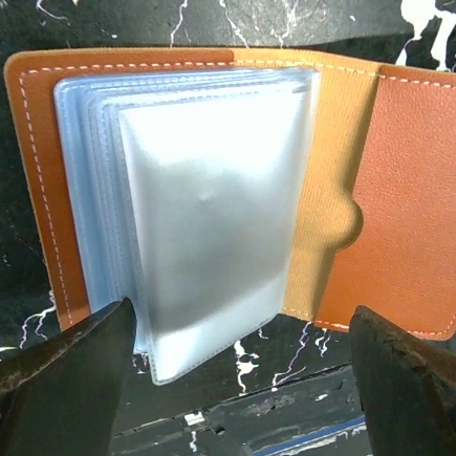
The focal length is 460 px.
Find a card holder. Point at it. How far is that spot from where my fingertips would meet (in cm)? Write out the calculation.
Where the fingertips would meet: pixel (238, 310), depth ≈ 14.9 cm
Card holder: pixel (187, 142), depth ≈ 11.5 cm
Forward = object depth - fingertip depth = 11.5 - 14.9 = -3.4 cm
Right of the fingertips ≈ -1.3 cm
Down from the fingertips ≈ -4.7 cm
Straight-line distance = sqrt(forward^2 + right^2 + down^2) = sqrt((-3.4)^2 + (-1.3)^2 + (-4.7)^2) = 5.9 cm
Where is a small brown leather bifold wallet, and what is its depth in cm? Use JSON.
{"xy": [421, 149], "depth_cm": 13.9}
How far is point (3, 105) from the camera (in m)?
0.116
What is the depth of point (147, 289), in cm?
13.1
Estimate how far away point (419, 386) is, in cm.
8.8
